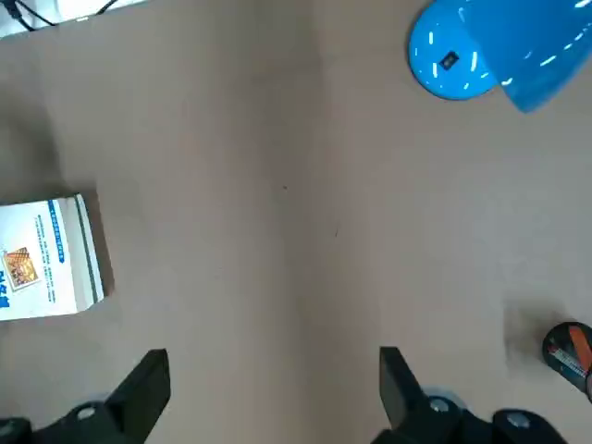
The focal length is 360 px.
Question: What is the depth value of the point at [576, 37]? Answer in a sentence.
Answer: The depth is 199 millimeters.

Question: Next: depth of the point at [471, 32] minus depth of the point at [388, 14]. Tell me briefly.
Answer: Something like -295 millimeters.

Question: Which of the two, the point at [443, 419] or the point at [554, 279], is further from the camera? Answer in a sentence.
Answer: The point at [554, 279] is further away.

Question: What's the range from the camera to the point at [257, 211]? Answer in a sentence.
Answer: That's 538 millimeters.

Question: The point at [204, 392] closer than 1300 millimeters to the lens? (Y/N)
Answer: Y

